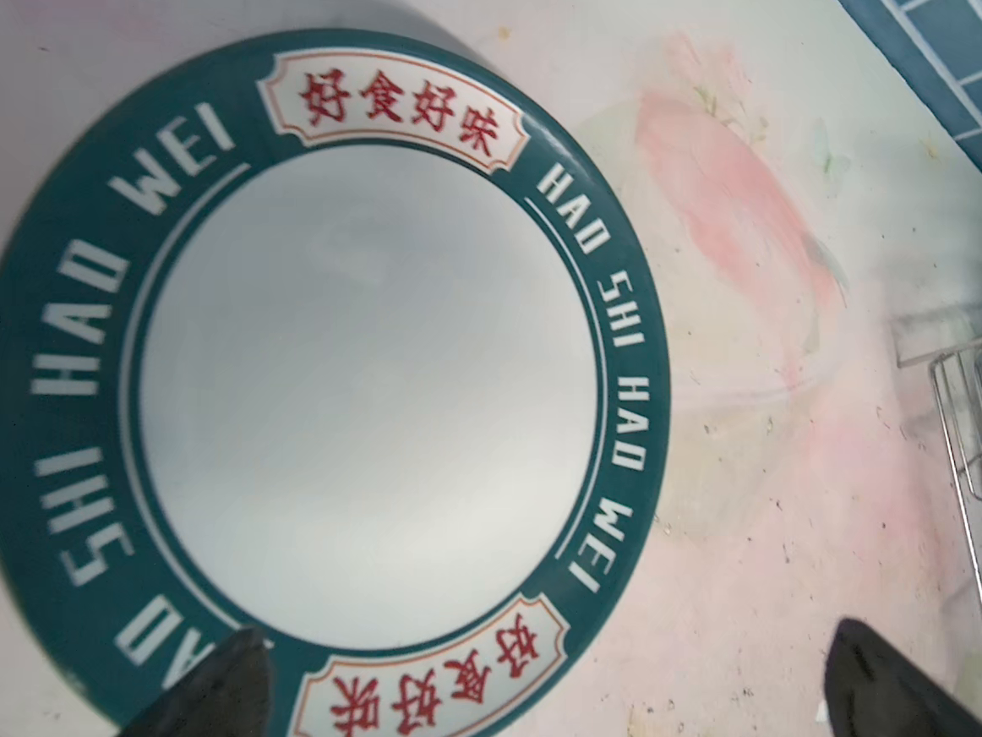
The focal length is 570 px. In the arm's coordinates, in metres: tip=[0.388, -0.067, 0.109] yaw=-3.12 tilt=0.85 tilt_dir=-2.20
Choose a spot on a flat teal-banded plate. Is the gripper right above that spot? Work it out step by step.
Flat teal-banded plate: pixel (369, 379)
Going straight down, the gripper lands at: (362, 553)
Error right in the image ≈ -0.001 m
Error up in the image ≈ 0.047 m
Image right, in the arm's axes = (cos(yaw), sin(yaw)) = (cos(-3.12), sin(-3.12)) = (-1.000, -0.022)
Image up, in the arm's axes = (-sin(yaw), cos(yaw)) = (0.022, -1.000)
Move = error right × image right + error up × image up = -0.001 × (-1.000, -0.022) + 0.047 × (0.022, -1.000) = (0.002, -0.047) m
Target = tip + move = (0.388, -0.067) + (0.002, -0.047) = (0.390, -0.114) m
Length of the move = √(0.002² + (-0.047)²) = 0.047 m
Lined up (within 0.02 m)? 0.047 ≥ 0.02, so no
